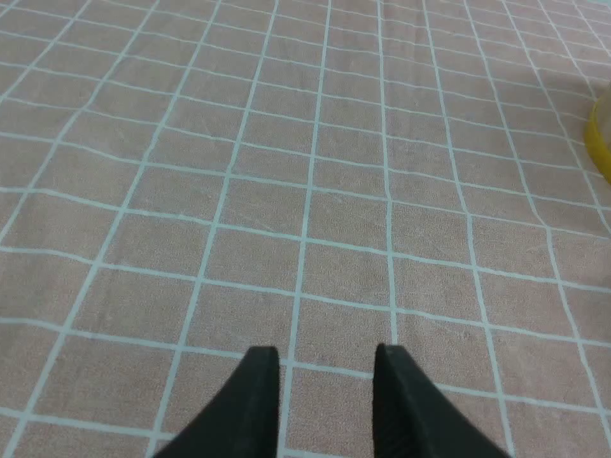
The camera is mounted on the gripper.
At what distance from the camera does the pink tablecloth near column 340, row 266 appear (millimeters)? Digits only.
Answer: 298
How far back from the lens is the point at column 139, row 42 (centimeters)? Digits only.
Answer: 42
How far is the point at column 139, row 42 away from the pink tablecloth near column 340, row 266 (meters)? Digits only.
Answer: 0.24
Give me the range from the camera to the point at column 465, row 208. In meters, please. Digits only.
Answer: 0.35
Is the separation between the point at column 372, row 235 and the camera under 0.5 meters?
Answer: yes
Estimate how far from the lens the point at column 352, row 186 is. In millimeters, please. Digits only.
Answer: 347
